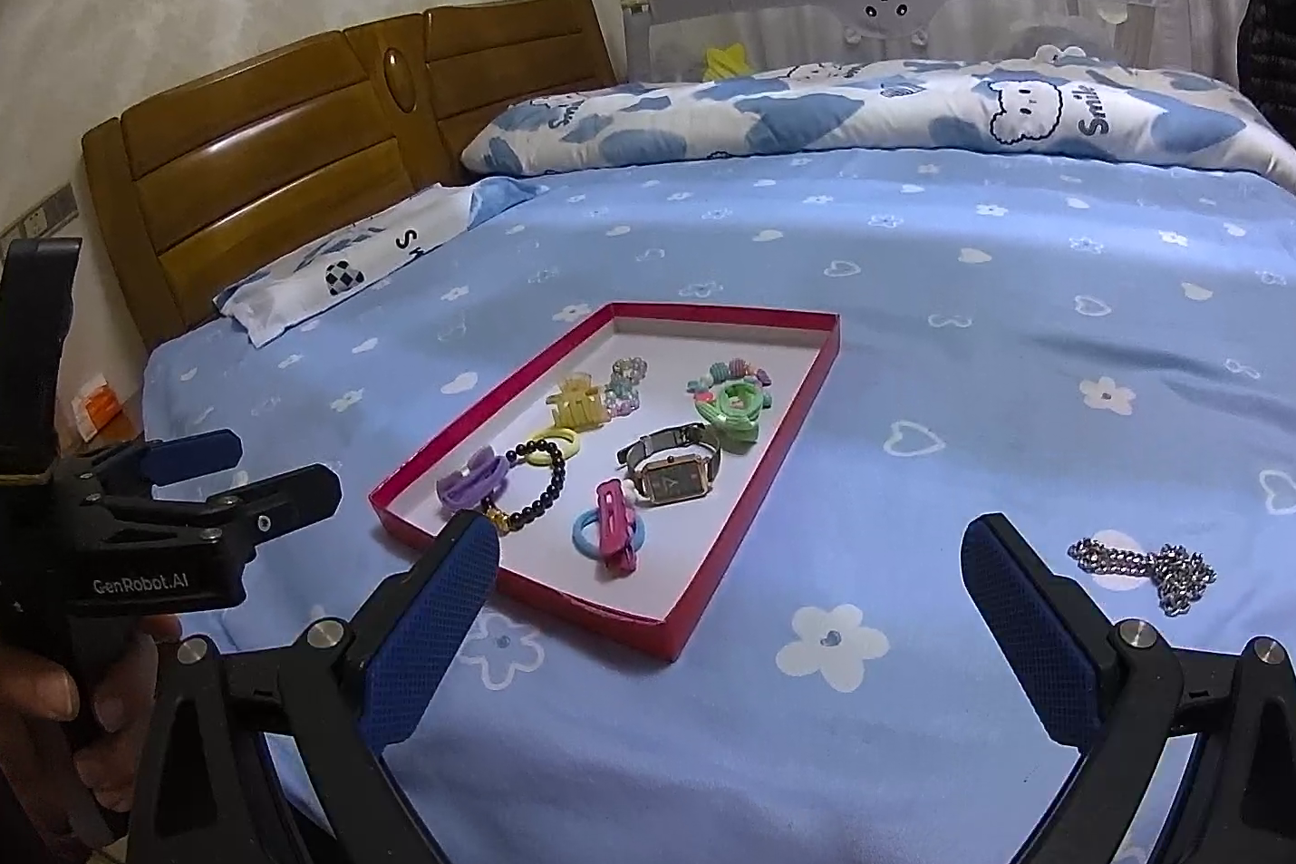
**Question:** The watch at pixel 681,478 width?
**Answer:** It measures about 2.0 in.

**Question:** What is the true 3D distance from the watch at pixel 681,478 to the pink clip at pixel 615,527?
**Answer:** Around 1.8 in.

**Question:** Is the tray at pixel 646,597 nearer to the camera than the watch at pixel 681,478, or the other way round?
**Answer:** Should be the tray.

